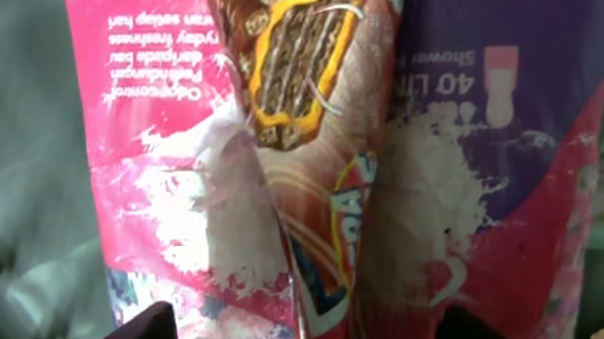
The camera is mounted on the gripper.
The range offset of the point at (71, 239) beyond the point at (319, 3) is 9 cm.
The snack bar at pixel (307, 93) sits 8 cm from the camera.
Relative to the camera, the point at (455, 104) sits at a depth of 9 cm.
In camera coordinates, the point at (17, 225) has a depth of 16 cm.
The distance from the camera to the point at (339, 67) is 8 cm.
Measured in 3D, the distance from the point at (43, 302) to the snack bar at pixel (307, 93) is 15 cm.
